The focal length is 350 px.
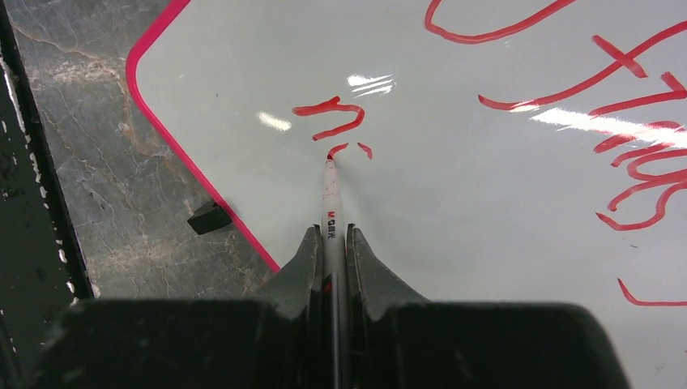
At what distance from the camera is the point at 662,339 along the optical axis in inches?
7.36

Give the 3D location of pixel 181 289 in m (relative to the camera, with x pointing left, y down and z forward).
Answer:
(0.113, 0.066, 0.245)

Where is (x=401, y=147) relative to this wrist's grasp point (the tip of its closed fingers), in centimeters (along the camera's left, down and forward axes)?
(-3.1, -4.1, 2.5)

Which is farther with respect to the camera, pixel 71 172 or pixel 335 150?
pixel 71 172

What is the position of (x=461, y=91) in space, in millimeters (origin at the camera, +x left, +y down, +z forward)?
(-53, -46, 155)

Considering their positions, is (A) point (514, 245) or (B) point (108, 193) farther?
(B) point (108, 193)

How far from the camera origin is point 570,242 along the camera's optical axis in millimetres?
175

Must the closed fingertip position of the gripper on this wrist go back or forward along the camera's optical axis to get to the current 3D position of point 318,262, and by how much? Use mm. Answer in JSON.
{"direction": "back", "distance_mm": 49}

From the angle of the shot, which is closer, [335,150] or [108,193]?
[335,150]

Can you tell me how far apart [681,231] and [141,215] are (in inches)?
11.70

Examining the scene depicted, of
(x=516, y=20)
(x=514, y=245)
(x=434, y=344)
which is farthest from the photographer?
(x=514, y=245)

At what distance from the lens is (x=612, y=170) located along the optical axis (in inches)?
6.06

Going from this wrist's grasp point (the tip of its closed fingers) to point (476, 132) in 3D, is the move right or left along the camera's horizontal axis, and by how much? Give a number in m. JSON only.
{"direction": "right", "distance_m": 0.064}

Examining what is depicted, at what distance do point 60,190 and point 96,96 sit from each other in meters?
0.063

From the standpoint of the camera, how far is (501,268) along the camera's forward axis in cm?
19.2

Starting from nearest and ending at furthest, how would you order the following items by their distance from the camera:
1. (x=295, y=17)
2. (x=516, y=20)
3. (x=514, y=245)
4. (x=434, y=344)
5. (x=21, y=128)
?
1. (x=434, y=344)
2. (x=516, y=20)
3. (x=295, y=17)
4. (x=514, y=245)
5. (x=21, y=128)

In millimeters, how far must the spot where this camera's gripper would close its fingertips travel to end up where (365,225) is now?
55

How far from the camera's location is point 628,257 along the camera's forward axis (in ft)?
0.560

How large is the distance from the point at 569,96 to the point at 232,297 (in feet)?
0.781

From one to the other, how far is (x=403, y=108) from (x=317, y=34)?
0.169 ft

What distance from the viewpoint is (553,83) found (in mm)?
144

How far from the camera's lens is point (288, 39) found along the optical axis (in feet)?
0.536

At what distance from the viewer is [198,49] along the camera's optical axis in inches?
6.98

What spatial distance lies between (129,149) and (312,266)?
0.619 feet

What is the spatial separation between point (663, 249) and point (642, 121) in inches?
2.62

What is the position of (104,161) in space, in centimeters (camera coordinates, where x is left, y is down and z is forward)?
(15.1, -2.2, 22.2)

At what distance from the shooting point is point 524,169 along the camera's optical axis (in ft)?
0.536
